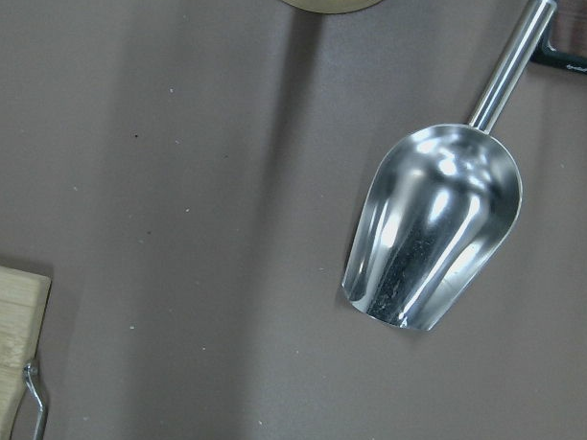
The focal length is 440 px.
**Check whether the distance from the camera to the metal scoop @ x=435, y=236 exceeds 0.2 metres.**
Yes.

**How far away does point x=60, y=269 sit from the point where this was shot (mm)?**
332 millimetres.

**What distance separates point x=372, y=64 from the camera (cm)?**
34 centimetres.

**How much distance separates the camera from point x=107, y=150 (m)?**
0.33 metres.

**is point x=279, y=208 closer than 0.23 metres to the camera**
No.

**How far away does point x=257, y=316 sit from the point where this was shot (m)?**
0.33 metres.

